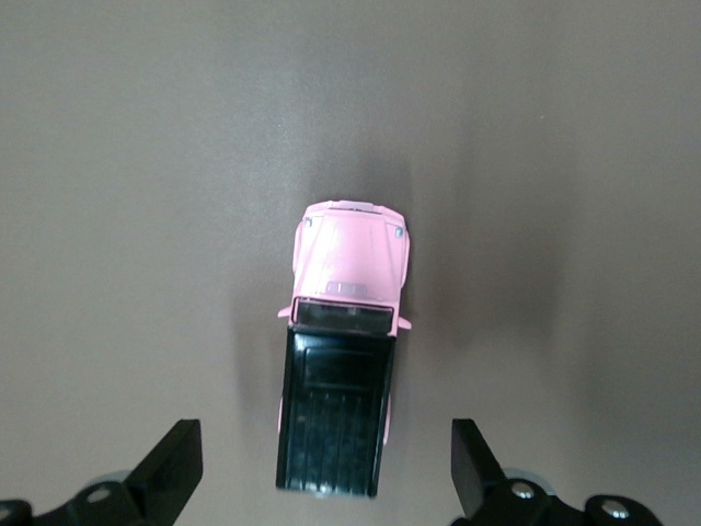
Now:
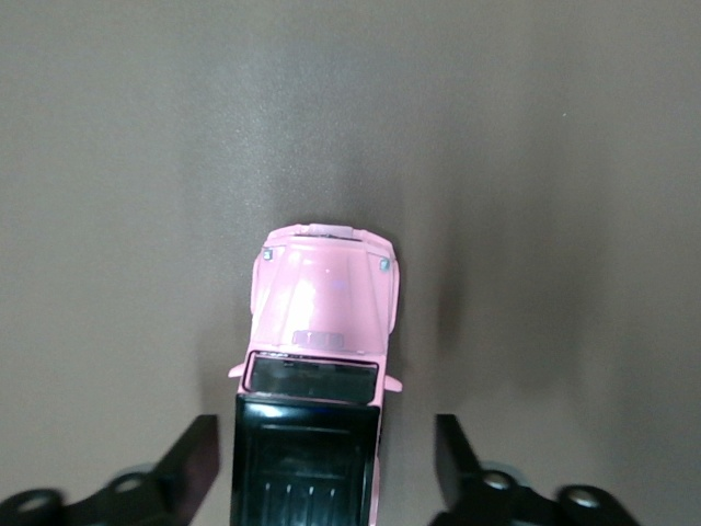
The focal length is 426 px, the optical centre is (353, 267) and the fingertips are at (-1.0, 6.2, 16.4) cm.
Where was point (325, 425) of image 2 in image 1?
[354, 349]
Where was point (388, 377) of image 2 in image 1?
[401, 318]
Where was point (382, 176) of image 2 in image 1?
[395, 165]
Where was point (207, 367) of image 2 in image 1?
[250, 319]
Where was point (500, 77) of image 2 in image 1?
[489, 79]
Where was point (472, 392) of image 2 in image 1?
[465, 338]
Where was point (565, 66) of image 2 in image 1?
[543, 70]
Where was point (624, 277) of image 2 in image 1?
[590, 254]
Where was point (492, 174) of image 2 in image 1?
[483, 164]
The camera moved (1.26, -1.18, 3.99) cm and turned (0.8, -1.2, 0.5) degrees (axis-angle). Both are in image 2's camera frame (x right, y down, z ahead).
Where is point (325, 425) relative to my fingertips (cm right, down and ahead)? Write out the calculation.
Match in image 1: (354, 349)
Lens distortion: small
With the camera's turn undone = (354, 349) rotated by (-0.8, 1.2, -0.5) degrees = (364, 355)
Shift in y = 355 - 425 = -70 px
Pixels from centre = 355 - 267 = 88 px
Depth = (focal length * move down - pixels from centre * move ahead) / shift = (426 * (-1.18) - 88 * 3.99) / (-70) = (-502.68 - 351.12) / (-70) = -853.8 / (-70) = 12.2 cm
Right of the camera = (x - centre x) * depth / focal length = (325 - 353) * 12.2 / 426 = -0.8 cm
Down from the camera = (y - centre y) * depth / focal length = (425 - 267) * 12.2 / 426 = 4.5 cm
From the fingertips = (right, down, depth) - fingertips = (-0.8, 4.5, 12.2) - (-1.0, 6.2, 16.4) = (0.2, -1.7, -4.2) cm
If I closed now, would that point be between the fingertips? no
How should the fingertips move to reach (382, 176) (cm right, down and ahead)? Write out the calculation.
Match in image 1: (395, 165)
Lens distortion: small
With the camera's turn undone = (395, 165) rotated by (-0.8, 1.2, -0.5) degrees = (403, 171)
Shift in x = 403 - 382 = 21 px
Pixels from centre = 403 - 353 = 50 px
Depth = (focal length * move right - pixels from centre * move ahead) / shift = (426 * 1.26 - 50 * 3.99) / 21 = (536.76 - 199.5) / 21 = 337.26 / 21 = 16.1 cm
Right of the camera = (x - centre x) * depth / focal length = (382 - 353) * 16.1 / 426 = 1.1 cm
Down from the camera = (y - centre y) * depth / focal length = (176 - 267) * 16.1 / 426 = -3.4 cm
From the fingertips = (right, down, depth) - fingertips = (1.1, -3.4, 16.1) - (-1.0, 6.2, 16.4) = (2.1, -9.6, -0.3) cm
If I closed now, would that point be between the fingertips? no
